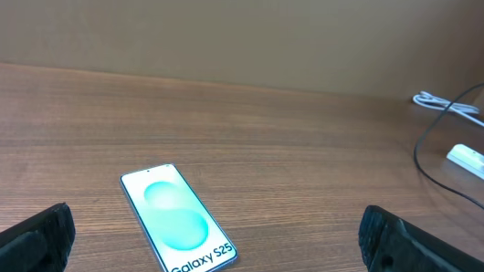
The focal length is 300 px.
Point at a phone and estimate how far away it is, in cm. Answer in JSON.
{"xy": [195, 250], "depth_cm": 27.7}
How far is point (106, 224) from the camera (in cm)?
28.9
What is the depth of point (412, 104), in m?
0.817
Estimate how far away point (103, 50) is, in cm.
56.0
